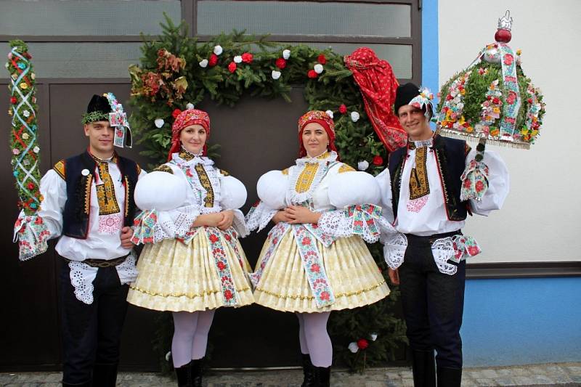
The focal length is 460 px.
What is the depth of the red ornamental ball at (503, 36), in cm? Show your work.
Endpoints: (494, 36), (511, 36)
True size: about 9.0 cm
Size in the image = 511 - 494 = 17 px
Depth = focal length * true size / size in the image = 460 * 9.0 / 17 = 243.5 cm
